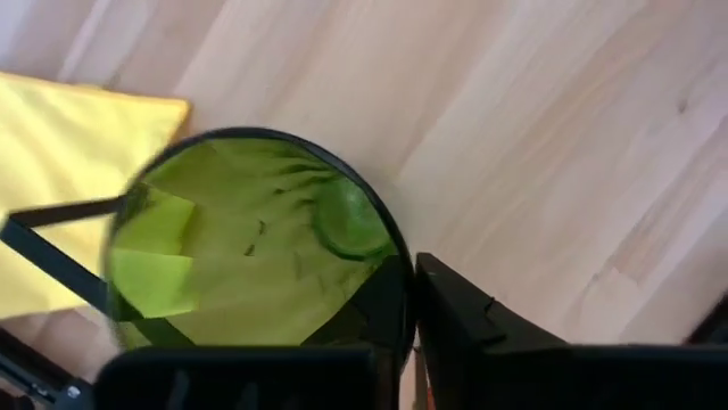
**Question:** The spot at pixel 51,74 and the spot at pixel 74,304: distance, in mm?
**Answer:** 204

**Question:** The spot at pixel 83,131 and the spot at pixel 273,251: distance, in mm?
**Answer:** 271

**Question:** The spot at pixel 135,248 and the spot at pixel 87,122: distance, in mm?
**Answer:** 260

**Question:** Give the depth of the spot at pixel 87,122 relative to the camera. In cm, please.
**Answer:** 31.4

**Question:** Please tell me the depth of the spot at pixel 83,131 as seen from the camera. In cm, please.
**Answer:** 31.5

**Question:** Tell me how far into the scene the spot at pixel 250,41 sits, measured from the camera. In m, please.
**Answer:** 0.299

